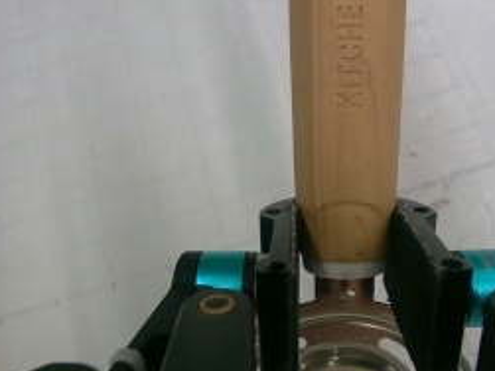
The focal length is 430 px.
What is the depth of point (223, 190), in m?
0.183
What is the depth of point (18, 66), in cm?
21.0
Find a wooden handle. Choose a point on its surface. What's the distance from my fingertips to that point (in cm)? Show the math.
Where the fingertips would meet: at (333, 243), depth ≈ 11.2 cm
Wooden handle: at (348, 14), depth ≈ 8.7 cm
Ahead = object depth − fingertip depth = 8.7 − 11.2 = -2.5 cm
Right of the fingertips ≈ 0.1 cm
Down from the fingertips ≈ -4.8 cm
Straight-line distance = √(ahead² + right² + down²) = √((-2.5)² + 0.1² + (-4.8)²) = 5.4 cm
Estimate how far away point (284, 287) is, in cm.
7.2
